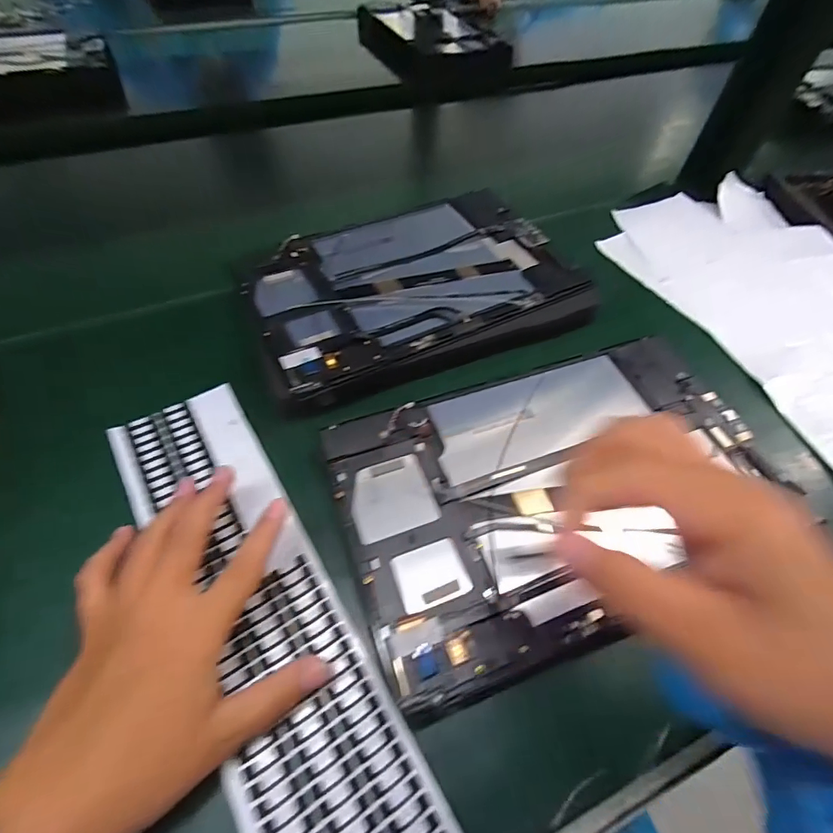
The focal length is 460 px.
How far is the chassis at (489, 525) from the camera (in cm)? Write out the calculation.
Endpoints: (375, 654), (818, 459)
Actual span ≈ 27.1 cm
Span in pixels = sqrt((818 - 375)^2 + (654 - 459)^2) = 484 px
Depth = focal length * actual span / span in pixels = 460 * 27.1 / 484 = 25.8 cm
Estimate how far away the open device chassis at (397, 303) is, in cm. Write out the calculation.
Endpoints: (267, 383), (589, 280)
Actual span ≈ 25.5 cm
Span in pixels = sqrt((589 - 267)^2 + (383 - 280)^2) = 338 px
Depth = focal length * actual span / span in pixels = 460 * 25.5 / 338 = 34.7 cm
